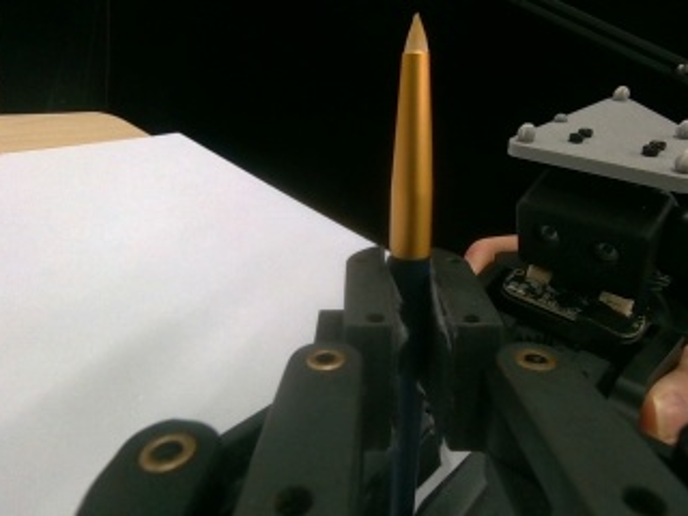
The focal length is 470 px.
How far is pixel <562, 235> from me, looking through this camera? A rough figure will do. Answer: Roughly 169 mm.
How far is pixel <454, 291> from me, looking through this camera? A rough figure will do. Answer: Roughly 84 mm.
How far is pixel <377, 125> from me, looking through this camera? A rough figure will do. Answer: Roughly 1098 mm.
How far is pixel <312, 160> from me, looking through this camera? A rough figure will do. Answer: Roughly 1192 mm.
